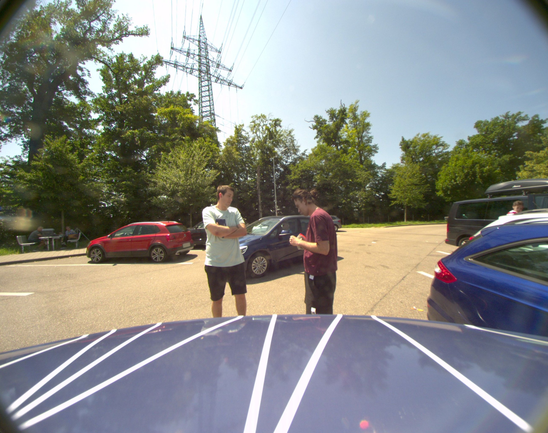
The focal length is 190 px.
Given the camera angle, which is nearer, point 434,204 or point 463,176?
point 463,176

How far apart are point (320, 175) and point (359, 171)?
6.07 metres

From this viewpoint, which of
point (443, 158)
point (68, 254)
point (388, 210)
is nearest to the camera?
point (68, 254)

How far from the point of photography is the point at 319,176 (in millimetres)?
25769

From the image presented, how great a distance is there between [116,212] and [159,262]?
16.6 meters

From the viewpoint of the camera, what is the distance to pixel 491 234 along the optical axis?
143 inches

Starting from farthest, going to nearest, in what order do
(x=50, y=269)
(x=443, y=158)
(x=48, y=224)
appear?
(x=443, y=158)
(x=48, y=224)
(x=50, y=269)

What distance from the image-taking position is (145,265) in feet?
23.5

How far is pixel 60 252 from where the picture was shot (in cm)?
1029

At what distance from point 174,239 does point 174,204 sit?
1045 cm

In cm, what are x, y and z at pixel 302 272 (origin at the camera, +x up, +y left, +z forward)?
(-52, -27, 188)

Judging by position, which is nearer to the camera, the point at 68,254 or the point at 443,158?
the point at 68,254

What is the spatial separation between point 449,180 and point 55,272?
36132 mm

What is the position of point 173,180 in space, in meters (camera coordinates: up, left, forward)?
(3.11, 8.33, 15.82)

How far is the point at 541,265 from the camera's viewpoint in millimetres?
1243

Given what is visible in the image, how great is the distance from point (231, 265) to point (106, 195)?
79.8 feet

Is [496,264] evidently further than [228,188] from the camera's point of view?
No

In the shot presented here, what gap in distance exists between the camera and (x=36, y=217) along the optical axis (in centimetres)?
1597

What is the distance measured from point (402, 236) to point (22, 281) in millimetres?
18052

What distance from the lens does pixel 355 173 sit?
31046 millimetres

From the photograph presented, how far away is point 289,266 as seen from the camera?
180cm

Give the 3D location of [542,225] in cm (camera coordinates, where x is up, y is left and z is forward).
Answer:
(-11, -417, 301)

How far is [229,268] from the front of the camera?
2243 mm
